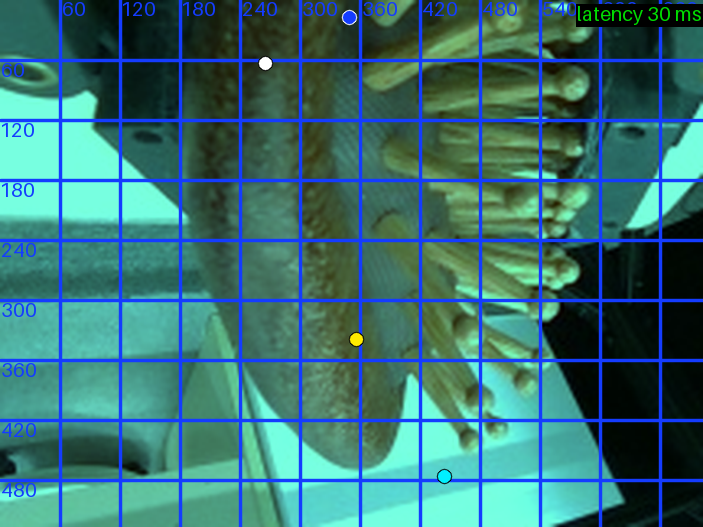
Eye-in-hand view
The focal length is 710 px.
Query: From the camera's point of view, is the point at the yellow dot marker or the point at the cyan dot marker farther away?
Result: point at the cyan dot marker
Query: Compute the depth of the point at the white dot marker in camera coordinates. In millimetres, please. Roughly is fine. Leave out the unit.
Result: 63
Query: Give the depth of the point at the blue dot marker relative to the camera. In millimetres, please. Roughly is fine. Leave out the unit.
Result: 74
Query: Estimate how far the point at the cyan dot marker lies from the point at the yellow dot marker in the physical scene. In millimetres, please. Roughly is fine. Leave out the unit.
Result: 1430
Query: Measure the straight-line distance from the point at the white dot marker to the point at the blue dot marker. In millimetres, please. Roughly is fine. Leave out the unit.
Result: 16
